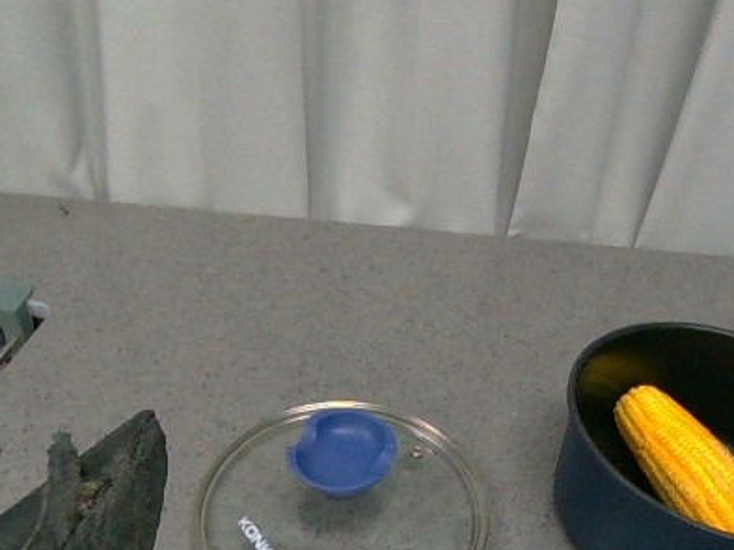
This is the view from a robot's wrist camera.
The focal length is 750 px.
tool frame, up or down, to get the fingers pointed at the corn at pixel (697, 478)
Move down.

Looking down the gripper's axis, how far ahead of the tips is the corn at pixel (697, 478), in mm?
The corn at pixel (697, 478) is 218mm ahead.

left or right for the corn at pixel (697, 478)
Right, judging by the image.

